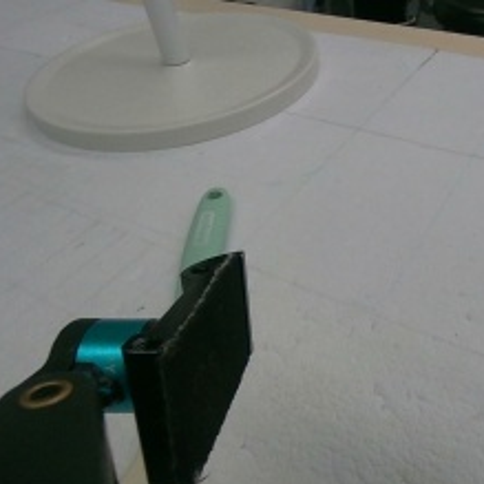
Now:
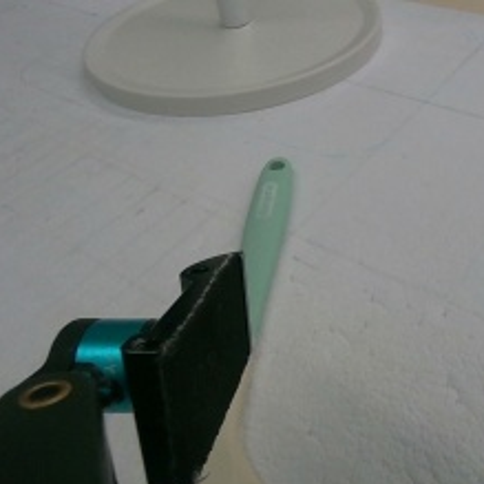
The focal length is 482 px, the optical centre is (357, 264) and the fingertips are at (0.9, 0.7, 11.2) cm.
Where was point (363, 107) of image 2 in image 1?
[300, 136]
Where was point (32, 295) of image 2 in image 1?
out of view
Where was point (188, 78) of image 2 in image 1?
[130, 115]
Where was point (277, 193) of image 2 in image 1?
[214, 221]
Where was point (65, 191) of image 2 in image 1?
[4, 229]
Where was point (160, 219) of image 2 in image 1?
[100, 252]
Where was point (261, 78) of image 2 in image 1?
[201, 112]
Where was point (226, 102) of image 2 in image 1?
[166, 137]
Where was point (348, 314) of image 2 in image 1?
[281, 332]
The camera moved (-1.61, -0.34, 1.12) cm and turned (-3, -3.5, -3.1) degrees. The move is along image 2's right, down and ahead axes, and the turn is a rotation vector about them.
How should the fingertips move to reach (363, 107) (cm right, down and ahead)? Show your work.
In image 1: (300, 136)
Lens distortion: small
Corrected for the turn = (300, 136) rotated by (3, 3.5, 3.1) degrees = (337, 107)
Parallax in x = 337 - 363 = -26 px
Pixels from centre = 337 - 357 = -20 px
Depth = (focal length * move right - pixels from centre * move ahead) / parallax = (482 * (-1.61) - (-20) * 1.12) / (-26) = (-776.02 - (-22.4)) / (-26) = -753.62 / (-26) = 29.0 cm
Right of the camera = (x - centre x) * depth / focal length = (363 - 357) * 29.0 / 482 = 0.4 cm
Down from the camera = (y - centre y) * depth / focal length = (107 - 264) * 29.0 / 482 = -9.4 cm
Offset = (right, down, depth) - fingertips = (0.4, -9.4, 29.0) - (0.9, 0.7, 11.2) = (-0.5, -10.1, 17.8) cm
Is that point where the fingertips would close? no
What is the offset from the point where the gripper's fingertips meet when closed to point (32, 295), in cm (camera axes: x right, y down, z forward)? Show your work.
In image 1: out of view, so can't triangulate
Estimated depth ~ 19.7 cm
Right of the camera = (x - centre x) * depth / focal length = (32 - 357) * 19.7 / 482 = -13.3 cm
Down from the camera = (y - centre y) * depth / focal length = (295 - 264) * 19.7 / 482 = 1.3 cm
Offset = (right, down, depth) - fingertips = (-13.3, 1.3, 19.7) - (0.9, 0.7, 11.2) = (-14.2, 0.6, 8.5) cm
Is that point where the fingertips would close? no
